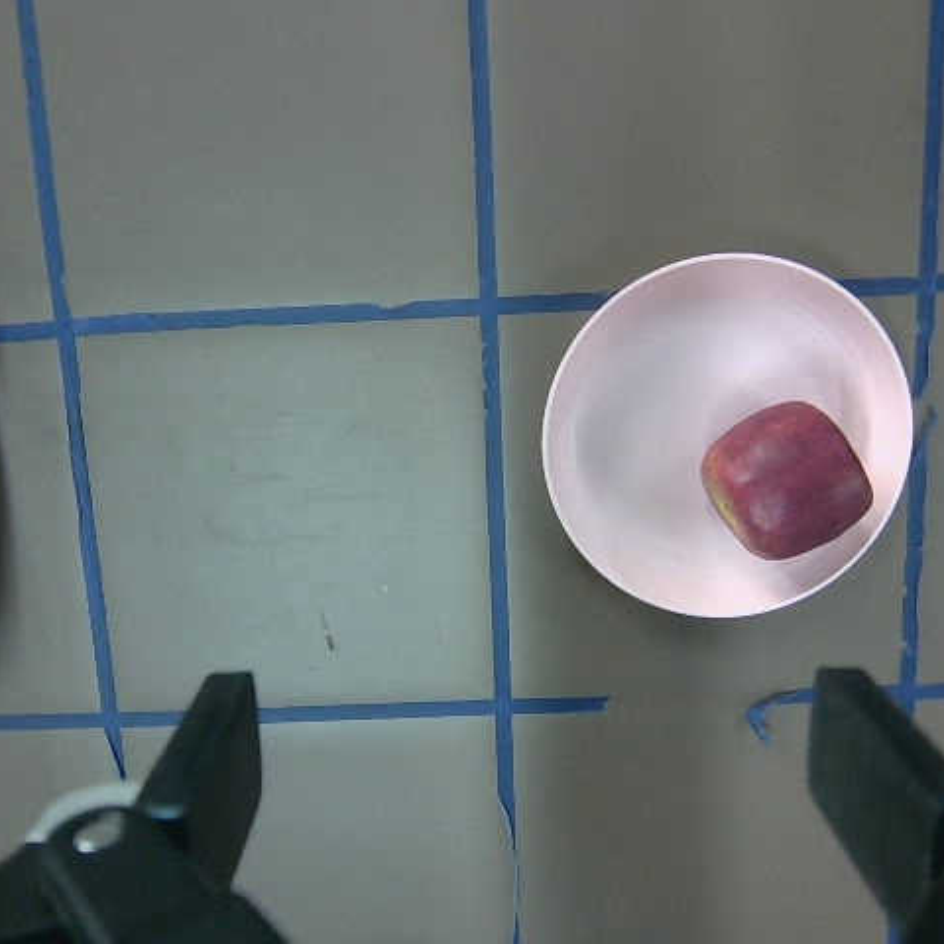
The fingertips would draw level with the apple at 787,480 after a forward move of 0.281 m.
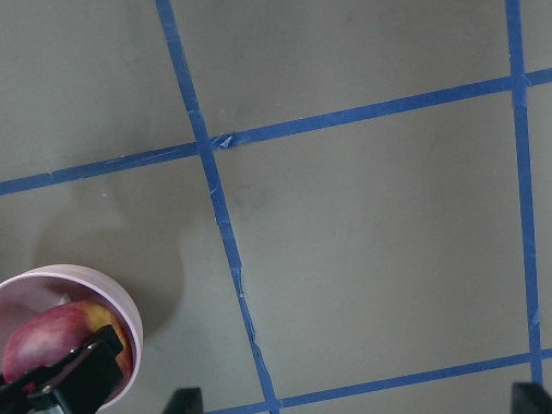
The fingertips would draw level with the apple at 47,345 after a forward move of 0.165 m.
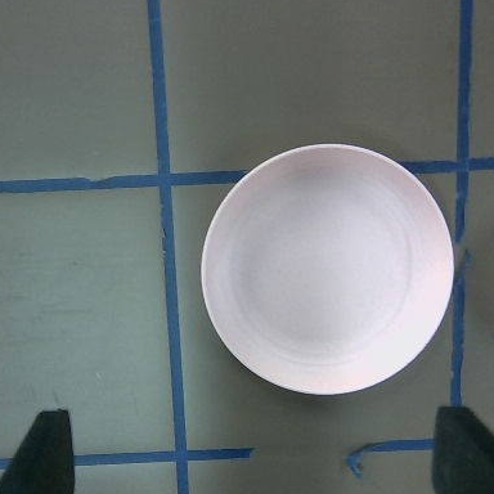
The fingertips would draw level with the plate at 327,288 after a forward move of 0.328 m.
